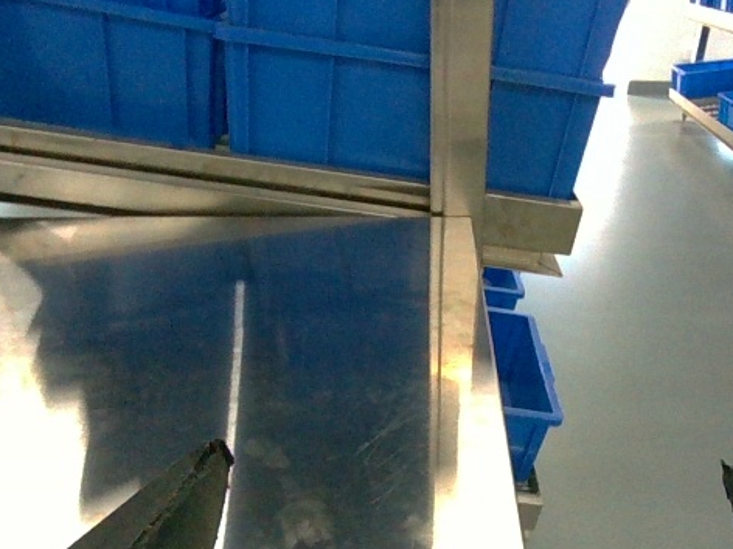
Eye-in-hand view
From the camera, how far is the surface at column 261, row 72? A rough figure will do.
787mm.
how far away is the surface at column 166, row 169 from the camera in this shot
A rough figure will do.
814mm.
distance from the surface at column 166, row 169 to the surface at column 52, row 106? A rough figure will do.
209mm.
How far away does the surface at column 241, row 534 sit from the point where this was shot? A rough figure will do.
346mm.
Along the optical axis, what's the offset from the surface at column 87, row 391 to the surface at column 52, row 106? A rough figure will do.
417mm.
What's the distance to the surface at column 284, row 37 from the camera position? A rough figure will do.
756mm.
